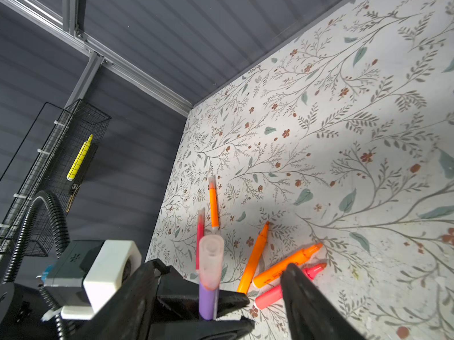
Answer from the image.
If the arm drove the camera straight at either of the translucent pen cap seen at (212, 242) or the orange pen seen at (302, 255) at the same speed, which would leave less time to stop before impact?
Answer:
The translucent pen cap.
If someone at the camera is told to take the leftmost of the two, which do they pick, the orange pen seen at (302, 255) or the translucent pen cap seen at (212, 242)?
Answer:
The translucent pen cap.
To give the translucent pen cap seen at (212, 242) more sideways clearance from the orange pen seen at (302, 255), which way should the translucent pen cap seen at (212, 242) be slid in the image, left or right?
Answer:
Left.
